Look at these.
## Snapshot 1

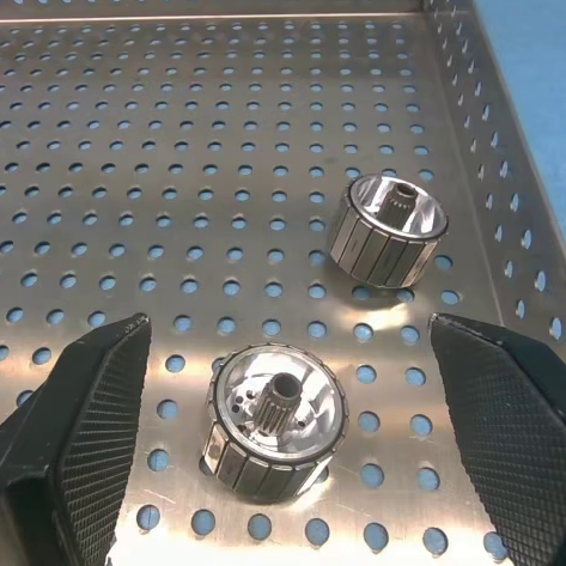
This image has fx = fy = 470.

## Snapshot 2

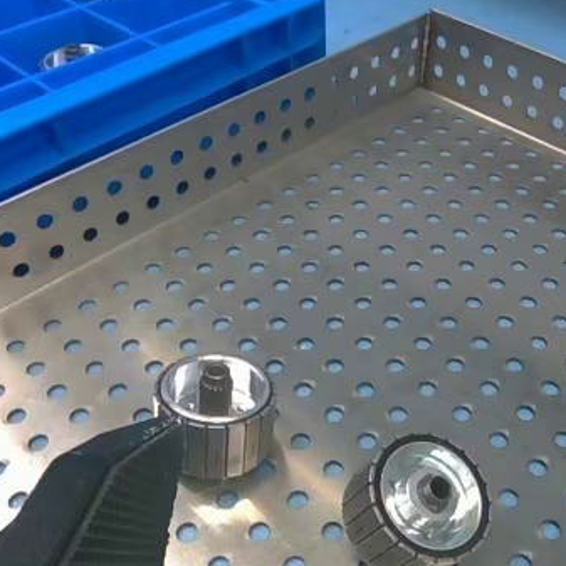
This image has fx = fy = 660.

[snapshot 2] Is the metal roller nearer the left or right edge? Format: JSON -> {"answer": "right"}
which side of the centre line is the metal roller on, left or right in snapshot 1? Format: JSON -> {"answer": "right"}
